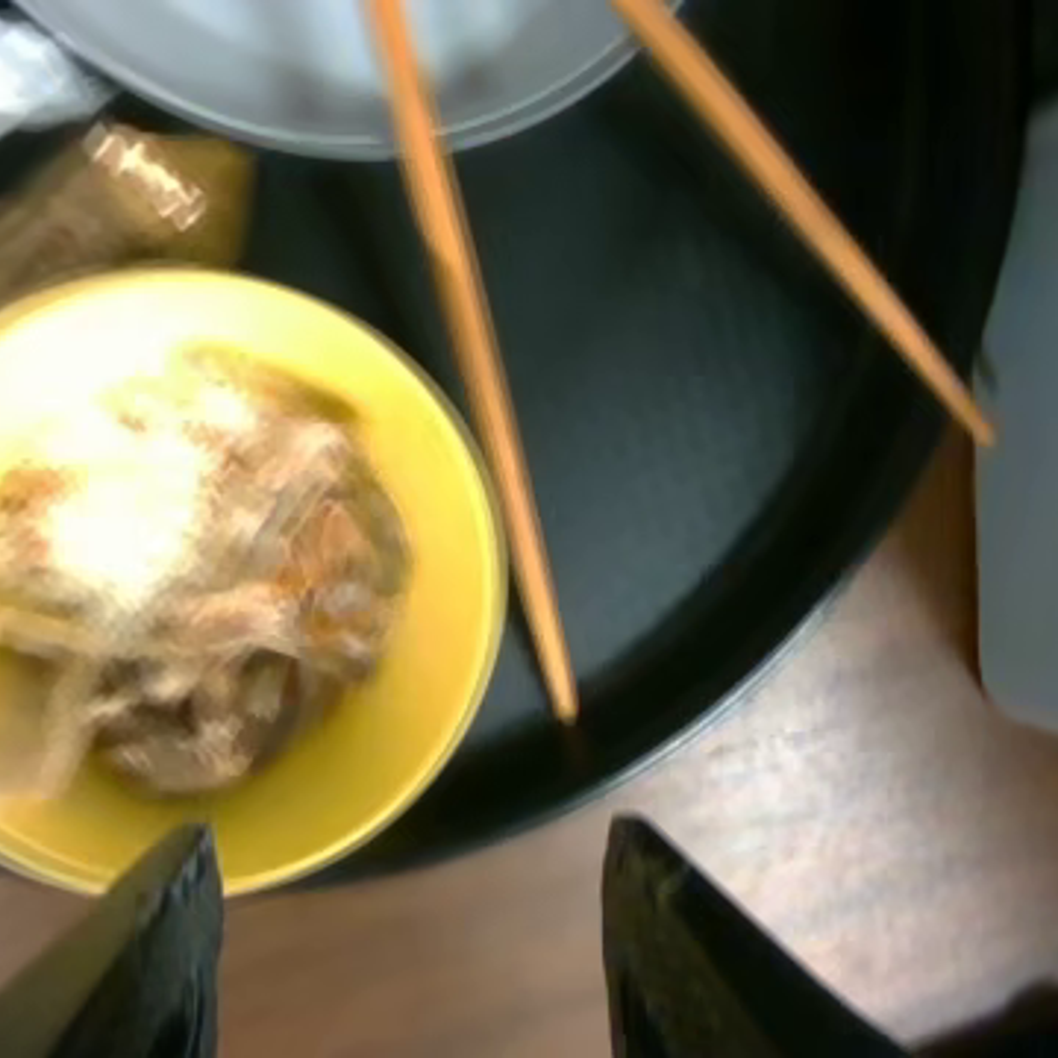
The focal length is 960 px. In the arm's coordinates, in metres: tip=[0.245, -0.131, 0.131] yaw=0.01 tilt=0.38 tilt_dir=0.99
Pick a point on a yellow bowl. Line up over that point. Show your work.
Yellow bowl: at (36, 362)
Where the gripper would land: (298, 611)
Gap right in the picture ≈ -0.049 m
Gap up in the picture ≈ 0.052 m
Picture right, in the arm's axes = (cos(yaw), sin(yaw)) = (cos(0.01), sin(0.01)) = (1.000, 0.010)
Picture up, in the arm's axes = (-sin(yaw), cos(yaw)) = (-0.010, 1.000)
Move = gap right × picture right + gap up × picture up = -0.049 × (1.000, 0.010) + 0.052 × (-0.010, 1.000) = (-0.050, 0.052) m
New position = tip + move = (0.245, -0.131) + (-0.050, 0.052) = (0.195, -0.079) m
Distance to move = √((-0.050)² + 0.052²) = 0.072 m
Lined up already (within 0.02 m)? 0.072 ≥ 0.02, so no
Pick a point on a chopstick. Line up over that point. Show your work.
Chopstick: at (412, 113)
Where the gripper would land: (298, 611)
Gap right in the picture ≈ 0.023 m
Gap up in the picture ≈ 0.104 m
Picture right, in the arm's axes = (cos(yaw), sin(yaw)) = (cos(0.01), sin(0.01)) = (1.000, 0.010)
Picture up, in the arm's axes = (-sin(yaw), cos(yaw)) = (-0.010, 1.000)
Move = gap right × picture right + gap up × picture up = 0.023 × (1.000, 0.010) + 0.104 × (-0.010, 1.000) = (0.022, 0.104) m
New position = tip + move = (0.245, -0.131) + (0.022, 0.104) = (0.267, -0.027) m
Distance to move = √(0.022² + 0.104²) = 0.106 m
Lined up already (within 0.02 m)? 0.106 ≥ 0.02, so no
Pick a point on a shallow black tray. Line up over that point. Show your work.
Shallow black tray: at (727, 415)
Where the gripper would land: (298, 611)
Gap right in the picture ≈ 0.114 m
Gap up in the picture ≈ 0.043 m
Picture right, in the arm's axes = (cos(yaw), sin(yaw)) = (cos(0.01), sin(0.01)) = (1.000, 0.010)
Picture up, in the arm's axes = (-sin(yaw), cos(yaw)) = (-0.010, 1.000)
Move = gap right × picture right + gap up × picture up = 0.114 × (1.000, 0.010) + 0.043 × (-0.010, 1.000) = (0.114, 0.044) m
New position = tip + move = (0.245, -0.131) + (0.114, 0.044) = (0.359, -0.087) m
Distance to move = √(0.114² + 0.044²) = 0.122 m
Lined up already (within 0.02 m)? 0.122 ≥ 0.02, so no
